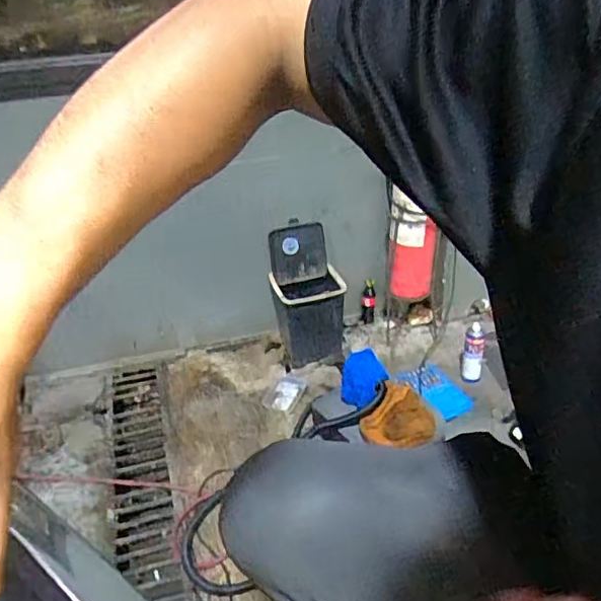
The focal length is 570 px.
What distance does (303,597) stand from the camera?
0.397 m

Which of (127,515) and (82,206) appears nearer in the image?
(82,206)

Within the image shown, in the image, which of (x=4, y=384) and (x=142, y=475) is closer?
(x=4, y=384)

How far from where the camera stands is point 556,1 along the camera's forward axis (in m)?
0.220

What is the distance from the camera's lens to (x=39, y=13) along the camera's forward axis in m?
1.559

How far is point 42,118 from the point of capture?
61.75 inches

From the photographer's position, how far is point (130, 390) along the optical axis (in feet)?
6.495

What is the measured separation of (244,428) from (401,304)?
0.783 metres

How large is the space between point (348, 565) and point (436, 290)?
1.705 metres

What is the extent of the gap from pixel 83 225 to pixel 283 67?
0.430 ft

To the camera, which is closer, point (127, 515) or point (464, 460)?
point (464, 460)

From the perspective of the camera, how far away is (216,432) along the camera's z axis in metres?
1.794

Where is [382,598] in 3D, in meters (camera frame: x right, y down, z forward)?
(0.055, 0.199, 0.381)

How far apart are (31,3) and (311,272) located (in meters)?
1.149

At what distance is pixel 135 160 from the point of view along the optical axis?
0.902 feet

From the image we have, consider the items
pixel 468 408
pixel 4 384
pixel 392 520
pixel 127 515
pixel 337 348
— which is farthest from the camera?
pixel 337 348

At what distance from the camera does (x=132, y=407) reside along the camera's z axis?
1928mm

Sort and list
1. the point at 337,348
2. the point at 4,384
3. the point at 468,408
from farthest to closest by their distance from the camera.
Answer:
the point at 337,348 → the point at 468,408 → the point at 4,384

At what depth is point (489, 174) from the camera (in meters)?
0.258

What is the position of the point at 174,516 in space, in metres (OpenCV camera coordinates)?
(-0.342, 0.588, 1.563)

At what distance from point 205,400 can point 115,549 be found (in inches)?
21.65

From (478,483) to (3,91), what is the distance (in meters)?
1.567

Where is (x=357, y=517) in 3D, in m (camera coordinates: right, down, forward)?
(0.042, 0.161, 0.423)
